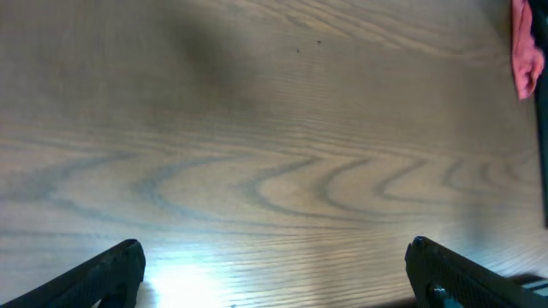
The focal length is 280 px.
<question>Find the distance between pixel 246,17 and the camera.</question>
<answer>34.7 cm</answer>
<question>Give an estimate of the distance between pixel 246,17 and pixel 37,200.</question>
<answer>29.6 cm</answer>
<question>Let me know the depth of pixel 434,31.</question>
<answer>47.5 cm</answer>
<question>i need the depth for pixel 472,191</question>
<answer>46.7 cm</answer>
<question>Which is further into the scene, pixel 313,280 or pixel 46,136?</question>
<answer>pixel 313,280</answer>
